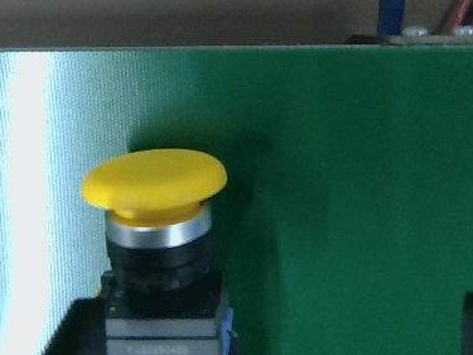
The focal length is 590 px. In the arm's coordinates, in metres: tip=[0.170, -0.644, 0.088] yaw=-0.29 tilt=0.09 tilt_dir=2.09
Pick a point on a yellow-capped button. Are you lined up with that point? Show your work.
Yellow-capped button: pixel (149, 186)
Going straight down, the gripper lands at: (280, 282)
Error right in the picture ≈ -0.033 m
Error up in the picture ≈ 0.036 m
Picture right, in the arm's axes = (cos(yaw), sin(yaw)) = (cos(-0.29), sin(-0.29)) = (0.958, -0.286)
Picture up, in the arm's axes = (-sin(yaw), cos(yaw)) = (0.286, 0.958)
Move = error right * picture right + error up * picture up = -0.033 * (0.958, -0.286) + 0.036 * (0.286, 0.958) = (-0.021, 0.044) m
New position = tip + move = (0.170, -0.644) + (-0.021, 0.044) = (0.149, -0.600) m
Distance to move = sqrt((-0.021)^2 + 0.044^2) = 0.049 m
Lined up (within 0.02 m)? 0.049 >= 0.02, so no
